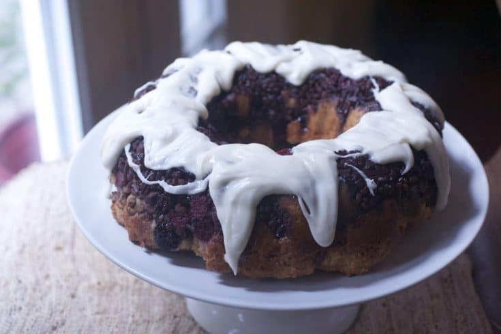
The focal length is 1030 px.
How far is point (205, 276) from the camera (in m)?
0.726
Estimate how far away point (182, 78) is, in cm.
84.3
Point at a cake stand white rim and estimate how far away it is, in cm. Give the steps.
Position in the image: (267, 304)
Edges: (80, 229), (448, 263)
Apparent size = √((448 - 80)² + (263 - 229)²) = 370 px
True size ≈ 25.2 cm
Depth = focal length · true size / apparent size = 1030 · 25.2 / 370 = 70.2 cm
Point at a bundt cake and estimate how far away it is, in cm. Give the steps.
Position in the image: (276, 161)
Edges: (104, 161), (445, 158)
Apparent size = √((445 - 104)² + (161 - 158)²) = 341 px
True size ≈ 24.6 cm
Depth = focal length · true size / apparent size = 1030 · 24.6 / 341 = 74.3 cm
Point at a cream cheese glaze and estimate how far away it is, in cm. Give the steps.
Position in the image: (260, 161)
Edges: (104, 136), (439, 136)
Apparent size = 439 - 104 = 335 px
True size ≈ 24.6 cm
Depth = focal length · true size / apparent size = 1030 · 24.6 / 335 = 75.6 cm
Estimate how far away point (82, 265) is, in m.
0.890
